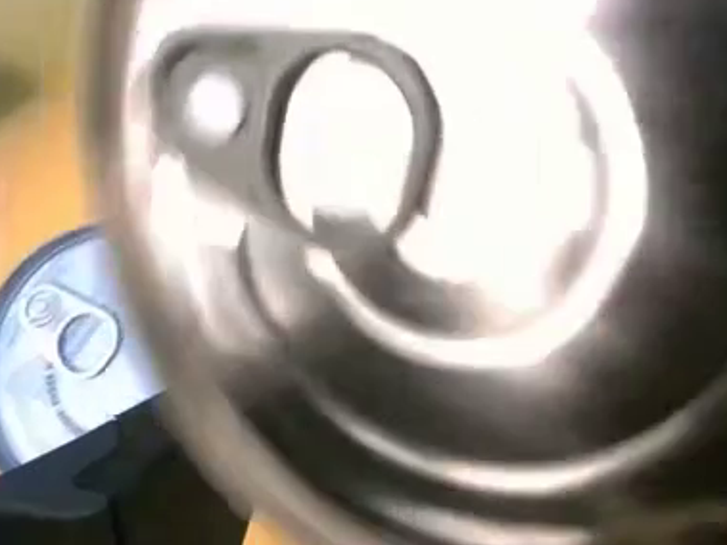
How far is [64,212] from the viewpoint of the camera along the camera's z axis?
0.225 m

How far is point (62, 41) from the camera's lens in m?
0.188

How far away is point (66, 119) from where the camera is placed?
0.727ft

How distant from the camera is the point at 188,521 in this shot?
2.94 inches

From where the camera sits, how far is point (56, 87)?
212 millimetres

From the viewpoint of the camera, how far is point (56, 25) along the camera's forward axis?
7.16 inches

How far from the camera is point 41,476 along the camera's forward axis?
64 mm

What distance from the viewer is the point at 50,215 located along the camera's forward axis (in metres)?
0.226

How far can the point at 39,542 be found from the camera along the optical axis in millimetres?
50
